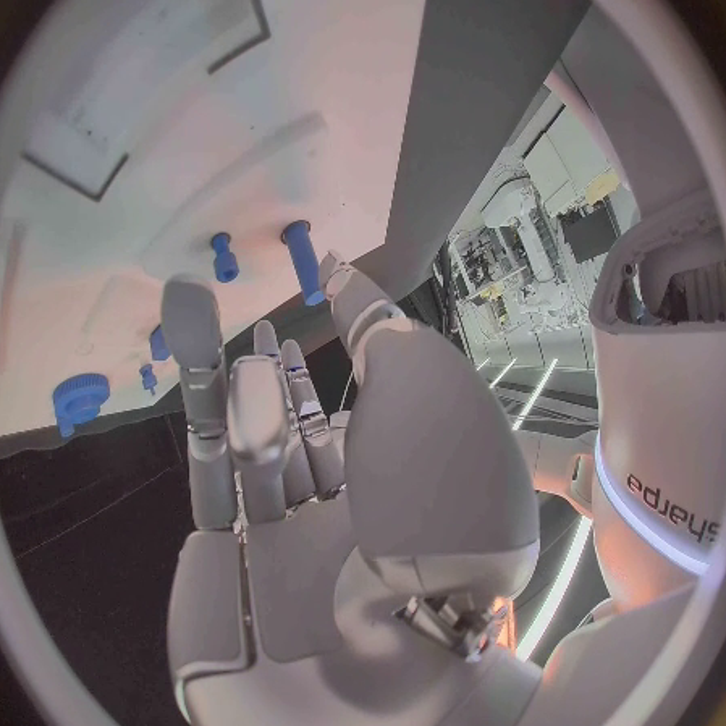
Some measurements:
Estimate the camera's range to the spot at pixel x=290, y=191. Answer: 4.2 inches
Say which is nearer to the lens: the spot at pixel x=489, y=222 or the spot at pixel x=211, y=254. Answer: the spot at pixel x=211, y=254
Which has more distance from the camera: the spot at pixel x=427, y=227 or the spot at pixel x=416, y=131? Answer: the spot at pixel x=427, y=227
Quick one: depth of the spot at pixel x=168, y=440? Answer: 25.6 inches
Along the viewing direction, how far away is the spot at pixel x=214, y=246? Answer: 3.9 inches
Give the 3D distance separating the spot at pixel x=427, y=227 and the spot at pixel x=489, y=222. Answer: 100.7 inches
